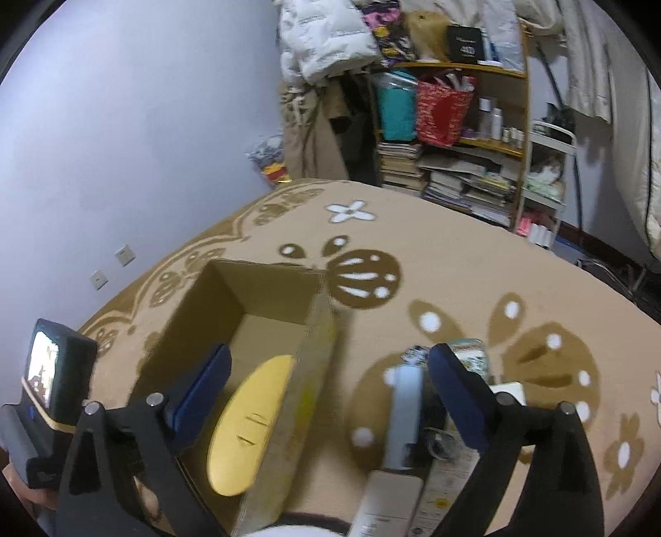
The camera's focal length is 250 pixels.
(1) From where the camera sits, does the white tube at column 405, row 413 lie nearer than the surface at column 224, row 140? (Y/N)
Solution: Y.
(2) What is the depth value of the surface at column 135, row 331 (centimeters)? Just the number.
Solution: 36.7
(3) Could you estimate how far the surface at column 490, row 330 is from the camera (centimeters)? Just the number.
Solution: 26.8
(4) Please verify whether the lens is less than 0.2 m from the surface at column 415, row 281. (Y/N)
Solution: N.
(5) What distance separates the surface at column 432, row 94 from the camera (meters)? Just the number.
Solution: 0.704
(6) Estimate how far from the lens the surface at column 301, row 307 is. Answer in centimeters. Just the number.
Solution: 29.5
